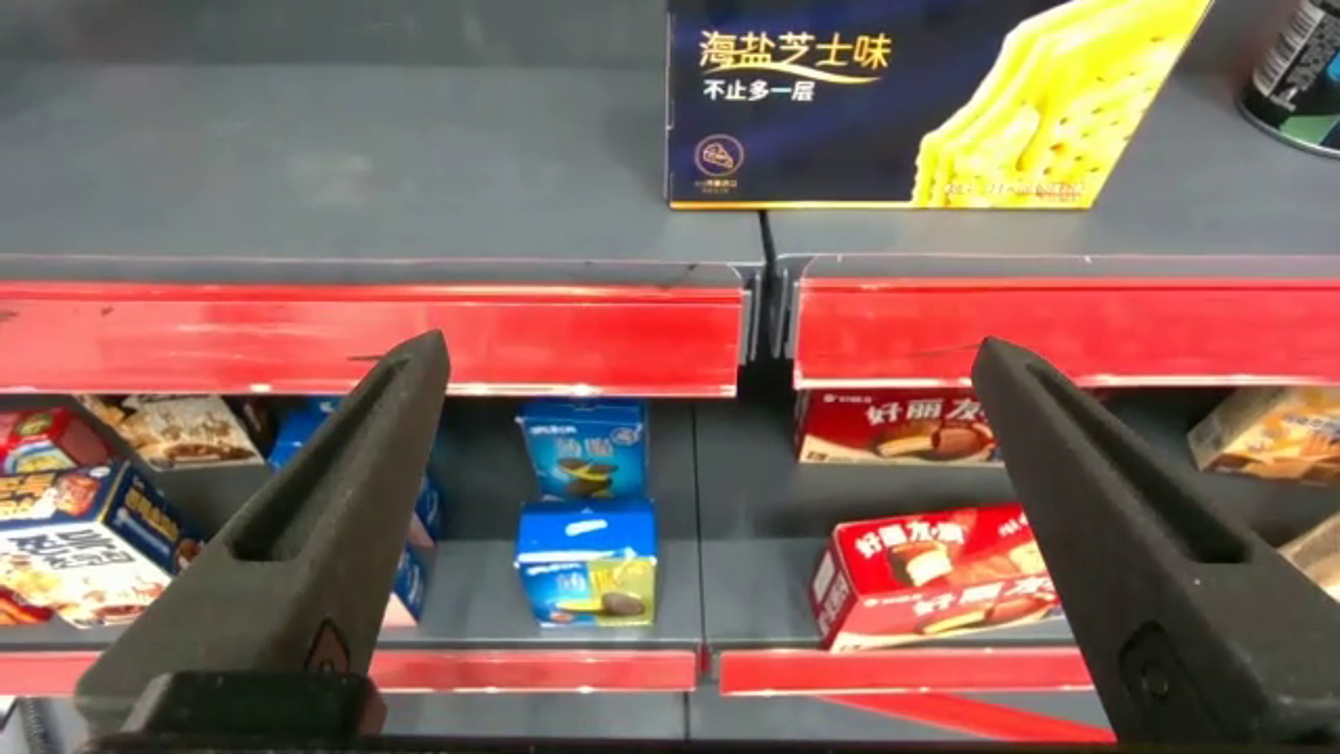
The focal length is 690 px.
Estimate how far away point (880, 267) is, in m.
0.24
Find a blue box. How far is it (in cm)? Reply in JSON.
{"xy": [583, 562], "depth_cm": 48.2}
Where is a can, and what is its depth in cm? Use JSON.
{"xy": [1290, 95], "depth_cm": 27.9}
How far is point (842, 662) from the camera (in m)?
0.56
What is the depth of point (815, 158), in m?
0.24
